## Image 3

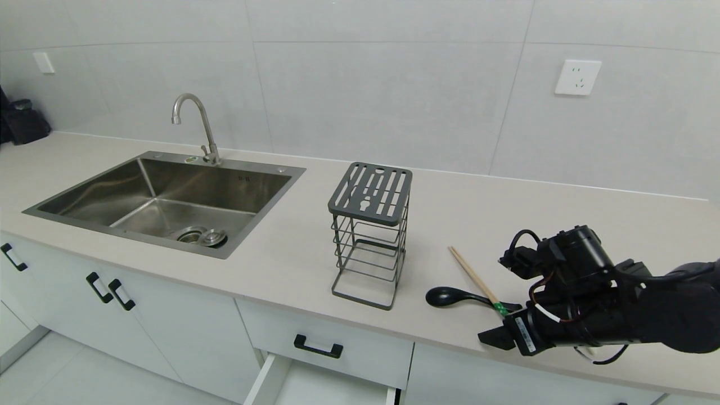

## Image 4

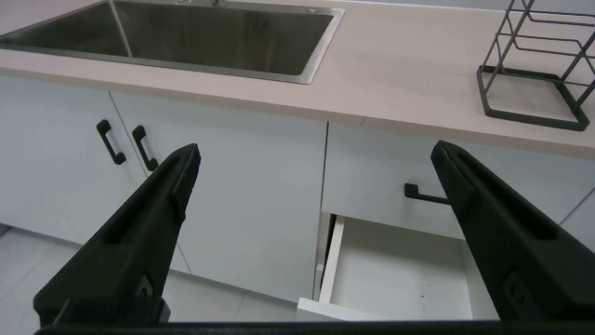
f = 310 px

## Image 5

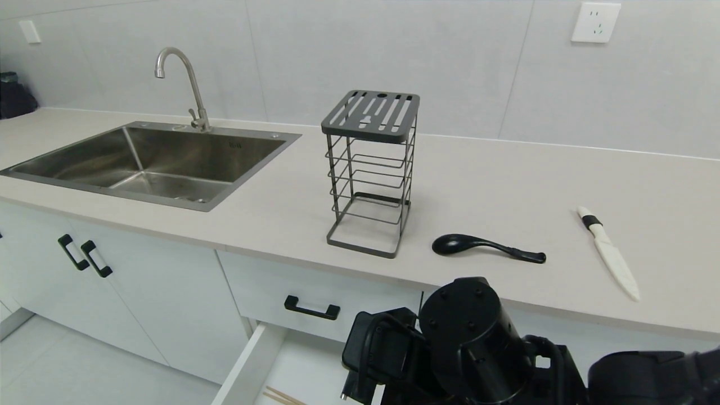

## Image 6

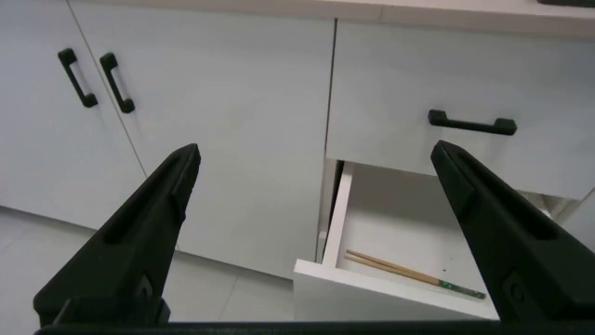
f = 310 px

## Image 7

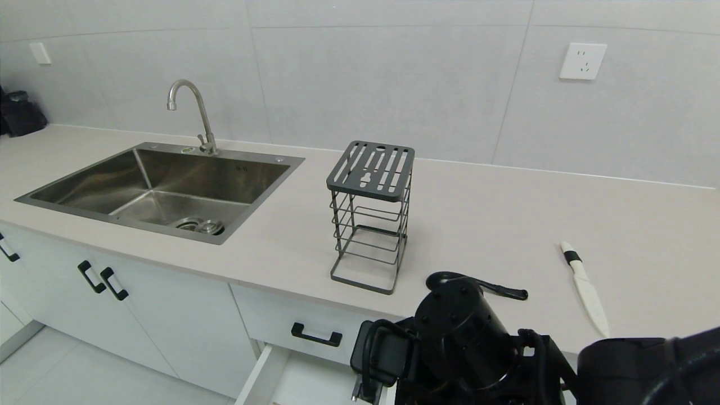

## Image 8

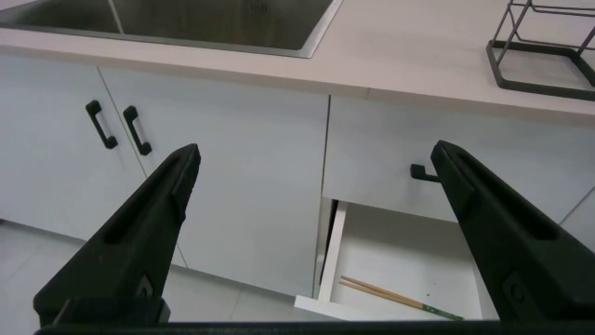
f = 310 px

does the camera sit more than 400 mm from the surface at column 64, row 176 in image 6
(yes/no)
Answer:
yes
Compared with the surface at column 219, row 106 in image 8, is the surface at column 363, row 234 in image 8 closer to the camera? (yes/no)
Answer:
no
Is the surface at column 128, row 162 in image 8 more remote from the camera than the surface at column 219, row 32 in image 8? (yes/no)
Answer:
no
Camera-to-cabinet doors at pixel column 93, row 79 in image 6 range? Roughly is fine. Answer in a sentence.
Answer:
The range from the camera to the cabinet doors at pixel column 93, row 79 in image 6 is 527 mm.
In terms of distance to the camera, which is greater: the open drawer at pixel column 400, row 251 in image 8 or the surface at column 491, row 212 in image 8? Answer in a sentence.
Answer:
Of the open drawer at pixel column 400, row 251 in image 8 and the surface at column 491, row 212 in image 8, the more remote from the camera is the open drawer at pixel column 400, row 251 in image 8.
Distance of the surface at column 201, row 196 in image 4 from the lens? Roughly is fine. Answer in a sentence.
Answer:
Looking through the camera, the surface at column 201, row 196 in image 4 is about 667 mm away.
